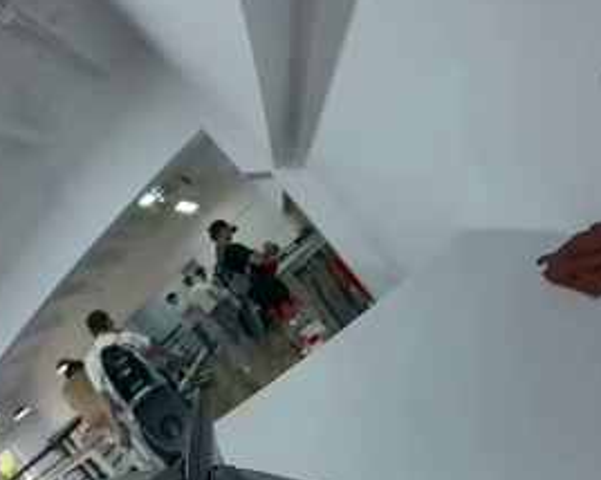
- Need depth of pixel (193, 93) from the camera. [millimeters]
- about 2437 mm
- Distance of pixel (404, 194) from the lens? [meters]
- about 1.238 m
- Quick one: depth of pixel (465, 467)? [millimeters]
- about 346 mm
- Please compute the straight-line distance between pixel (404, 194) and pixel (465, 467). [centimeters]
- about 99.4 cm
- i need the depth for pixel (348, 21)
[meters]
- about 0.698 m
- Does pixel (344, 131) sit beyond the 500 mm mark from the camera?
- yep
